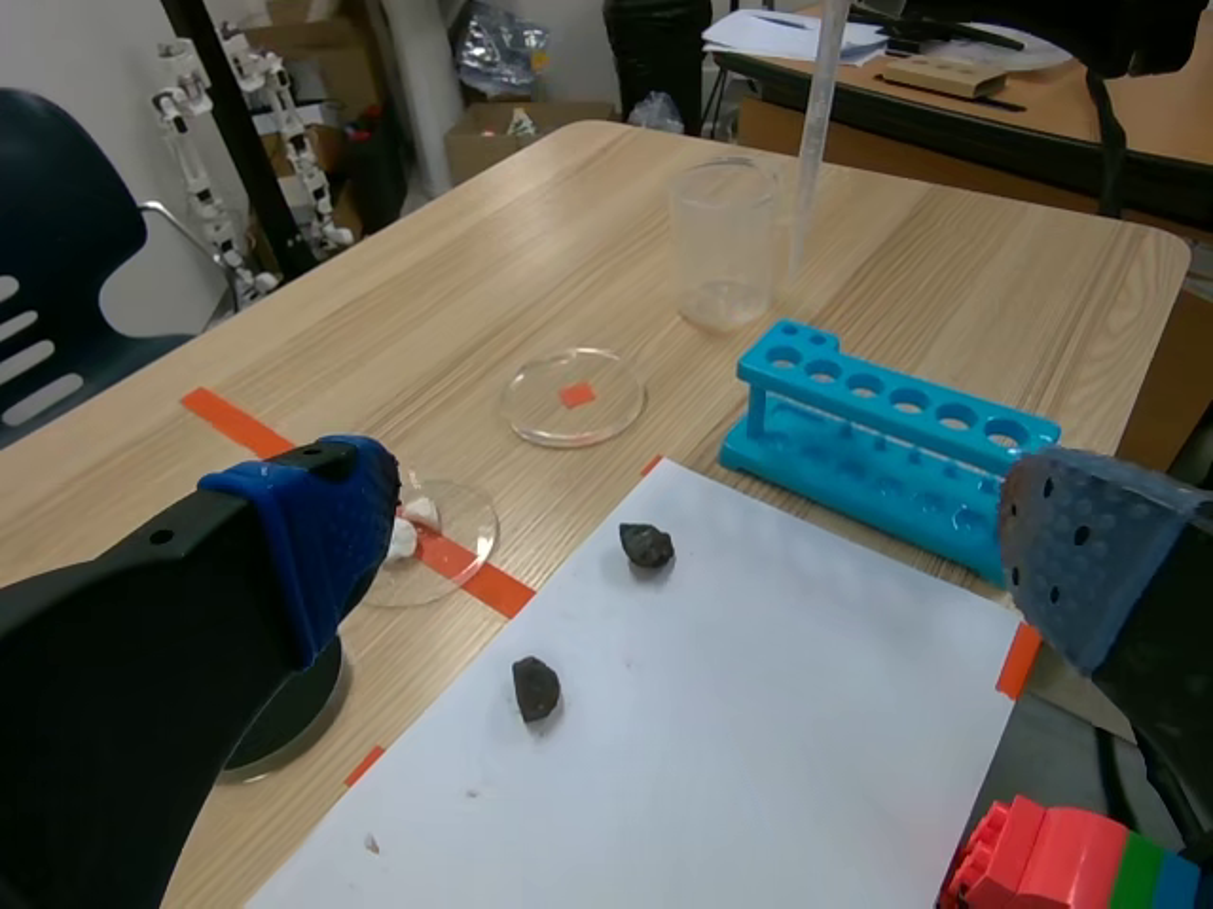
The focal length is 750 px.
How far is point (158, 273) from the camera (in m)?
1.660
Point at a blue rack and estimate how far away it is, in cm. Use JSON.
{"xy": [878, 417], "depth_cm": 34.5}
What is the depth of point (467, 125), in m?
2.248
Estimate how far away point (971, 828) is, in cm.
28.5
